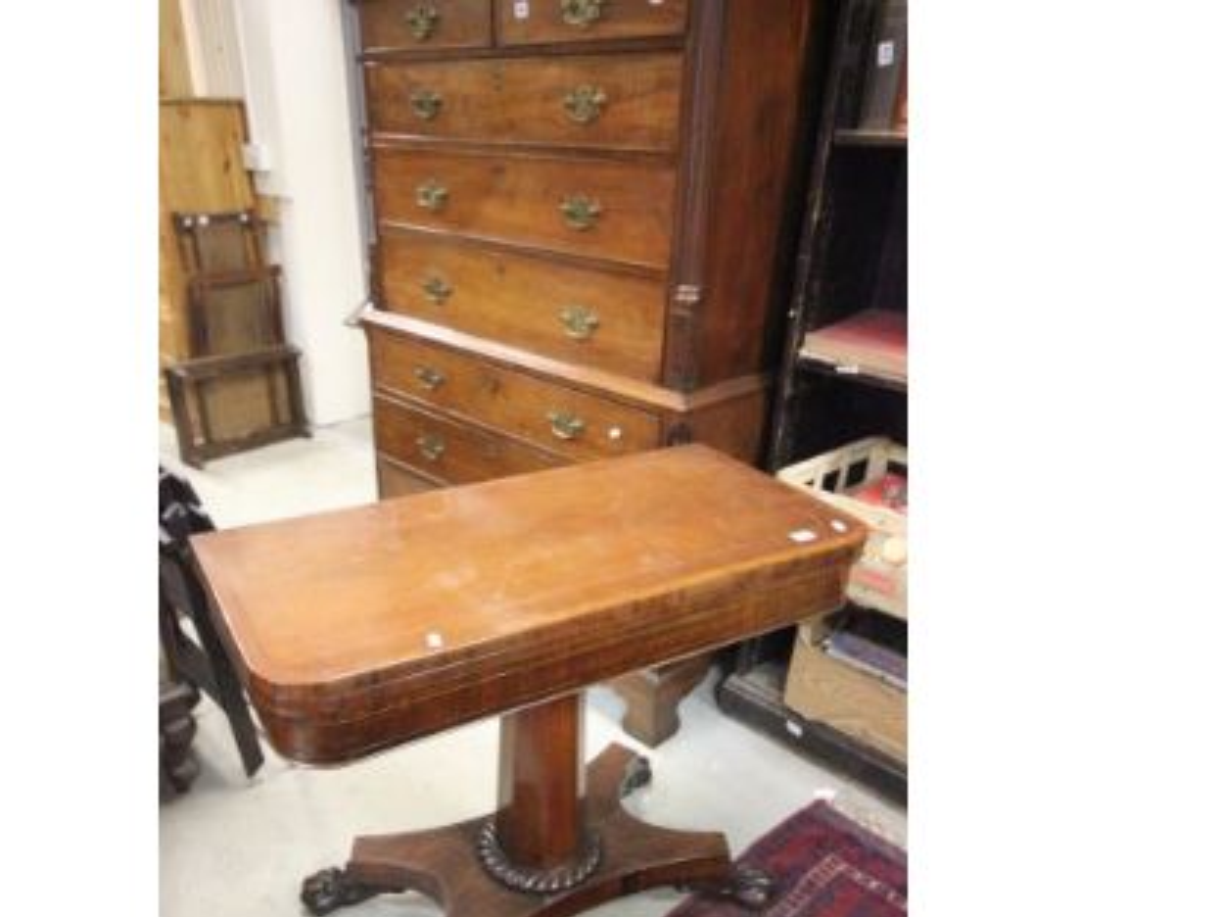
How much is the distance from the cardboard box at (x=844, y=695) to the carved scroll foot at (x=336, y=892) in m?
0.8 m
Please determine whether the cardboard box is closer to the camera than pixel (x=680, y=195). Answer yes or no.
no
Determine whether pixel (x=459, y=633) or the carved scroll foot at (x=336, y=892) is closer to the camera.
pixel (x=459, y=633)
